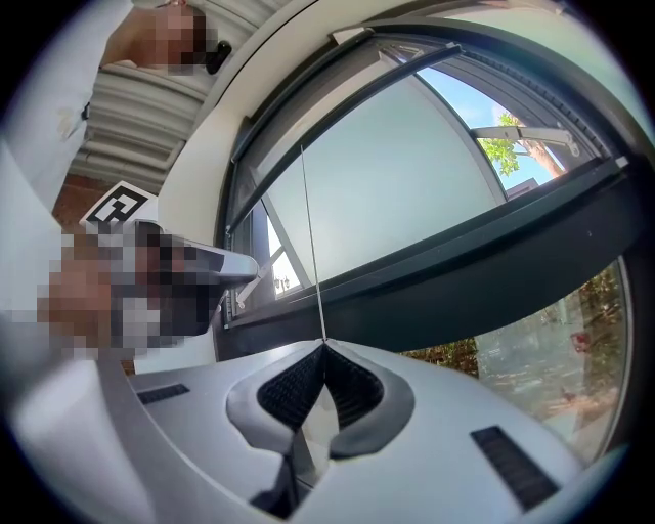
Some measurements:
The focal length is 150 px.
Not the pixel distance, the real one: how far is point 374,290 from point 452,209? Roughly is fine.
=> 43 centimetres
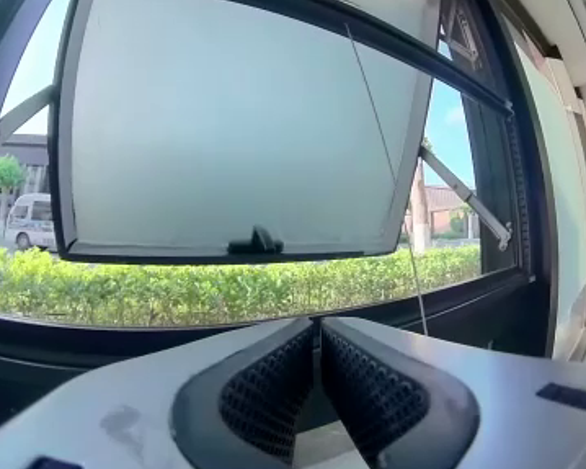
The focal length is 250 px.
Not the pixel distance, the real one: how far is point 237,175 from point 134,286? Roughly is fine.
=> 81 centimetres
